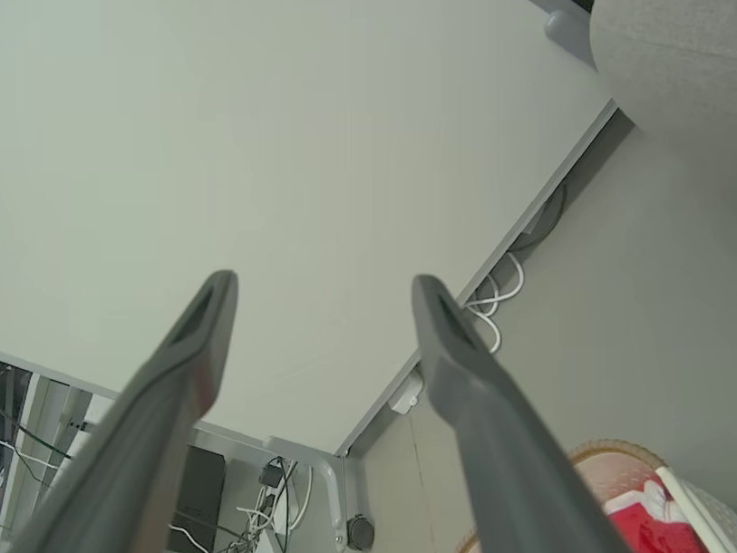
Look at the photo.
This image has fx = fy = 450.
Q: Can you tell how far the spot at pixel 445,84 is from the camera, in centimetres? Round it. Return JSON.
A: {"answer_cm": 66}
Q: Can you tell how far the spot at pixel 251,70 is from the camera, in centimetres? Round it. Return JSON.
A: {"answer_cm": 61}
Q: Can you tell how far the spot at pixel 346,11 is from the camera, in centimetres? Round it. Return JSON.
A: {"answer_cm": 59}
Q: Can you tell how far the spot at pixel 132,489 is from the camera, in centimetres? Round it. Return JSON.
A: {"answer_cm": 6}
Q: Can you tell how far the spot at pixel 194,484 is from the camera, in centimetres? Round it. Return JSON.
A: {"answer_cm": 217}
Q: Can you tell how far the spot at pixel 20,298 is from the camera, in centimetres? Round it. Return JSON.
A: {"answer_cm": 75}
